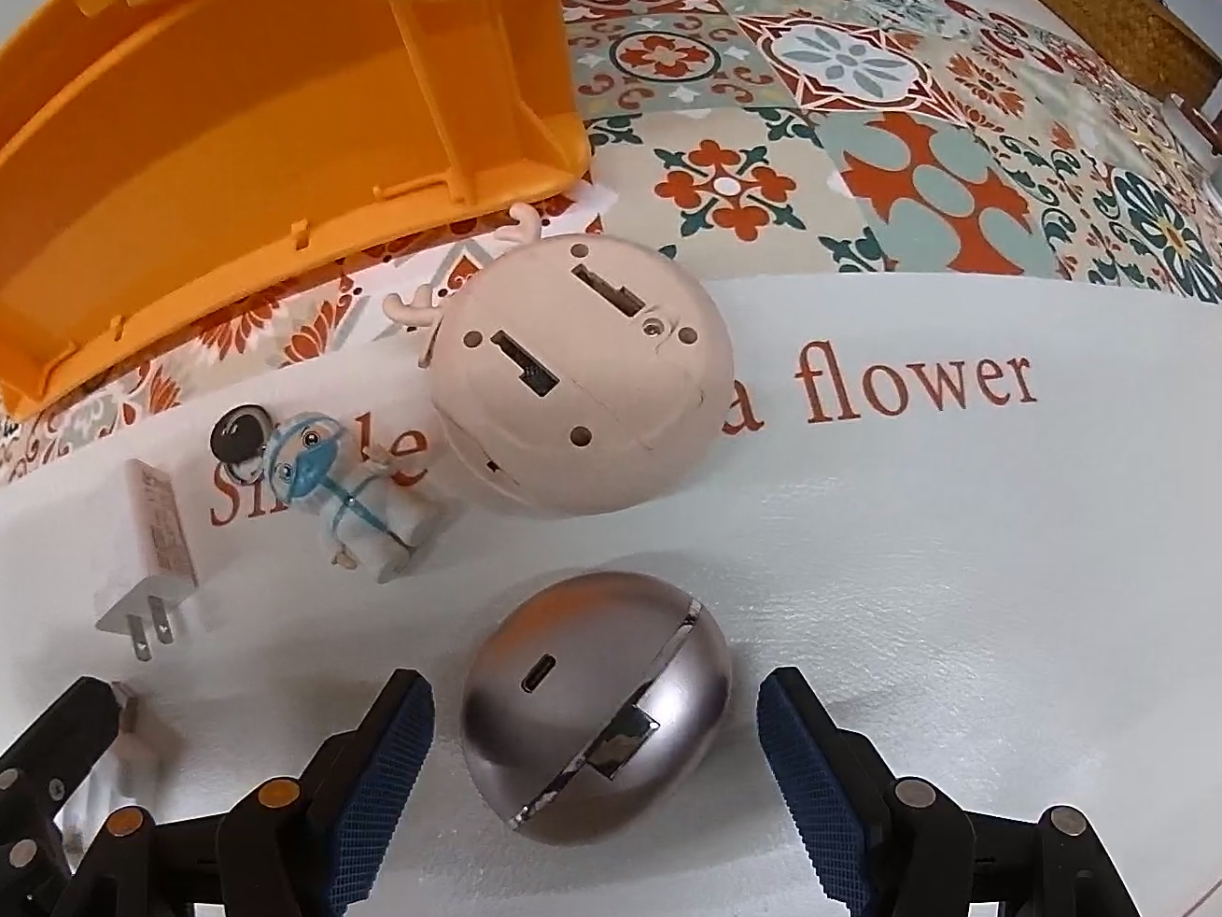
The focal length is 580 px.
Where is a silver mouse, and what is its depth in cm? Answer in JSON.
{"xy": [597, 693], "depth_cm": 10.8}
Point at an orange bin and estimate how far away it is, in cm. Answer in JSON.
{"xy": [235, 158], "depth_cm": 12.1}
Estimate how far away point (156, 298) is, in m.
0.162
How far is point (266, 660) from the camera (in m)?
0.145
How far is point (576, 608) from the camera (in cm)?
11.6
